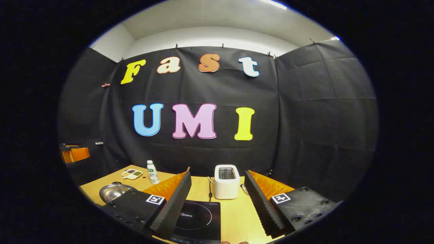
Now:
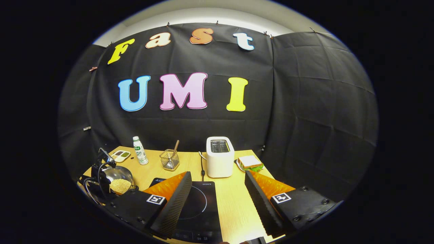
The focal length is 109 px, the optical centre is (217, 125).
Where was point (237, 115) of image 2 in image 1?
[244, 143]
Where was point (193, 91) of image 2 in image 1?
[203, 122]
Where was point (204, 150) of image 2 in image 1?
[212, 176]
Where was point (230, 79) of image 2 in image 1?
[237, 109]
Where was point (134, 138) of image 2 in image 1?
[148, 162]
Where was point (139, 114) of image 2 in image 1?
[153, 139]
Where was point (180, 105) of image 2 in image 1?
[191, 135]
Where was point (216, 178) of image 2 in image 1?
[222, 200]
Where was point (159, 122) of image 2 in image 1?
[171, 148]
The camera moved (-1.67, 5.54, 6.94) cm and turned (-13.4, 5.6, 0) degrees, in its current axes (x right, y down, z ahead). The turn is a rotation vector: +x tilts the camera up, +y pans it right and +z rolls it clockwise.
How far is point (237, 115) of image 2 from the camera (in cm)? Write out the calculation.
Same point in image 1: (244, 143)
Lens distortion: small
Without the rotation = (244, 143) rotated by (13.4, -5.6, 0) degrees = (233, 117)
Disparity in x = 233 − 237 = -4 px, too small to triangulate
Estimated depth ≈ 91.5 cm
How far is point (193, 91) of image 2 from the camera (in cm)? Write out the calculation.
Same point in image 1: (203, 122)
Lens distortion: too large to triangulate
Estimated depth ≈ 79.9 cm
